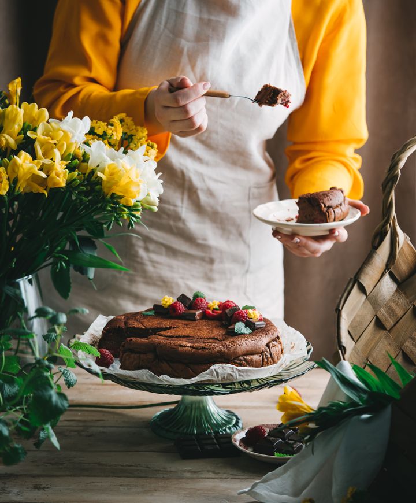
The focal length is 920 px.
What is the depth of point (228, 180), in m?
1.64
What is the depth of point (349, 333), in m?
1.14
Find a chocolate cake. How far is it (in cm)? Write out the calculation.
Position in the image: (187, 344)
Opposite edges: (100, 339), (281, 348)
Apparent size = sqrt((281 - 100)^2 + (348 - 339)^2) = 181 px
Real size: about 23.7 cm
Distance from the camera = focal length * real size / apparent size = 920 * 23.7 / 181 = 120.5 cm
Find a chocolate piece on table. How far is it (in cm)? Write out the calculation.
Position in the image: (205, 446)
Opposite edges: (175, 446), (239, 451)
Apparent size = sqrt((239 - 175)^2 + (451 - 446)^2) = 64 px
Real size: about 7.6 cm
Distance from the camera = focal length * real size / apparent size = 920 * 7.6 / 64 = 109.2 cm
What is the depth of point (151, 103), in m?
1.39
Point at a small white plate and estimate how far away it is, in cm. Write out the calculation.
Position in the image: (289, 216)
Opposite edges: (253, 213), (355, 221)
Apparent size = sqrt((355 - 253)^2 + (221 - 213)^2) = 102 px
Real size: about 16.7 cm
Distance from the camera = focal length * real size / apparent size = 920 * 16.7 / 102 = 150.6 cm
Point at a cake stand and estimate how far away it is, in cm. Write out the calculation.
Position in the image: (204, 403)
Opposite edges: (82, 368), (315, 365)
Apparent size = sqrt((315 - 82)^2 + (368 - 365)^2) = 233 px
Real size: about 29.4 cm
Distance from the camera = focal length * real size / apparent size = 920 * 29.4 / 233 = 116.1 cm
